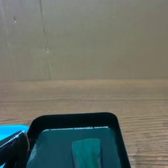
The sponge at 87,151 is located 19.7 cm from the end effector's fingertips.
